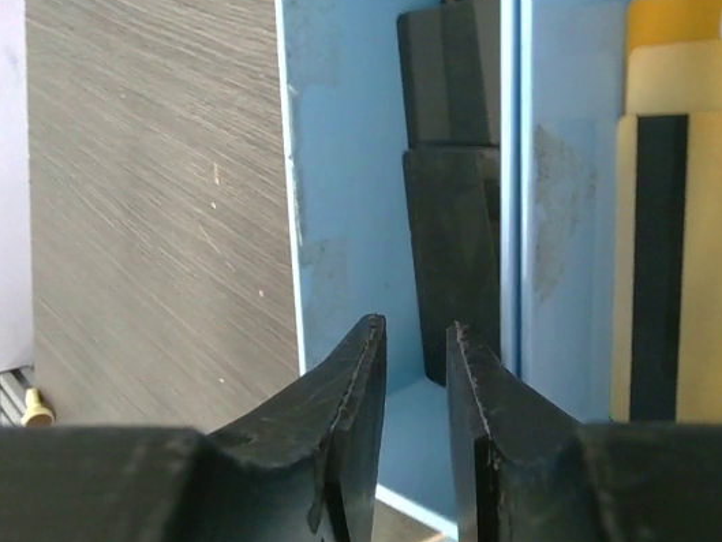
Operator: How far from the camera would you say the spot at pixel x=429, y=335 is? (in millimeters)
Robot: It's 210 mm away.
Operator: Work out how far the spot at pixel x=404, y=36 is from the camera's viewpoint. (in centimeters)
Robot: 18.2 cm from the camera.
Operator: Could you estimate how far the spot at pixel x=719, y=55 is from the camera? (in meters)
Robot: Roughly 0.126 m.
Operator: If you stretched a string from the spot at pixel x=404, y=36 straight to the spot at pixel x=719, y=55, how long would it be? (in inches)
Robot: My estimate is 3.6 in.
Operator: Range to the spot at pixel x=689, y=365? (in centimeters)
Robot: It's roughly 14.2 cm from the lens.
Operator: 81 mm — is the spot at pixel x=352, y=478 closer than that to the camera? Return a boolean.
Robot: False
